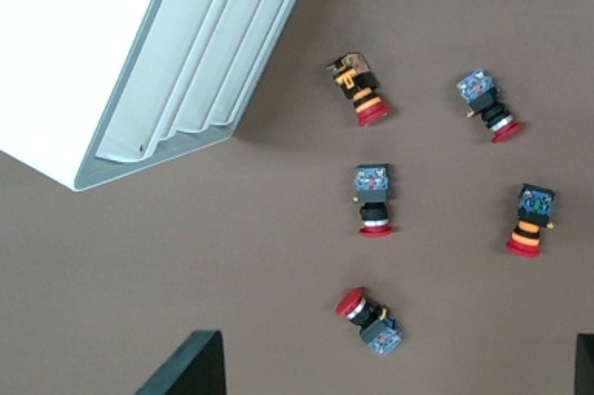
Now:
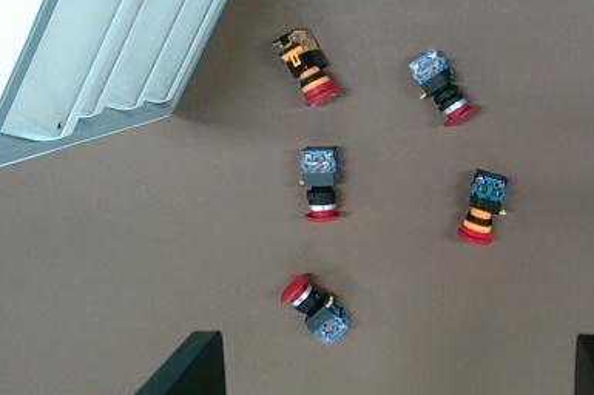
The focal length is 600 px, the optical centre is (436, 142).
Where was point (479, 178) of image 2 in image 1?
[526, 192]
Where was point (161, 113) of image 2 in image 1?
[223, 135]
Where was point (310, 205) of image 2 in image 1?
[364, 221]
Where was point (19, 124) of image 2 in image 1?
[109, 148]
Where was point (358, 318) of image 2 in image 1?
[411, 330]
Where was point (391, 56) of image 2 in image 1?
[439, 76]
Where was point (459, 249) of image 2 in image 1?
[507, 261]
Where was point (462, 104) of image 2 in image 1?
[508, 121]
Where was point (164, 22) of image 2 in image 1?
[229, 50]
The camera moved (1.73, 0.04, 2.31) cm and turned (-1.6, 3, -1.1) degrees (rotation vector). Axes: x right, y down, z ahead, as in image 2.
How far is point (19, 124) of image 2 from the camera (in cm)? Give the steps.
Match in image 1: (109, 148)
Lens distortion: small
With the camera's turn undone = (109, 148) rotated by (1.6, -3, 1.1) degrees = (67, 124)
Shift in x = 67 − 19 = 48 px
Pixels from centre = 67 − 436 = -369 px
Depth = (focal length × move right − pixels from centre × move ahead) / shift = (600 × 1.73 − (-369) × 2.31) / 48 = (1038 − (-852.39)) / 48 = 1890.39 / 48 = 39.4 cm
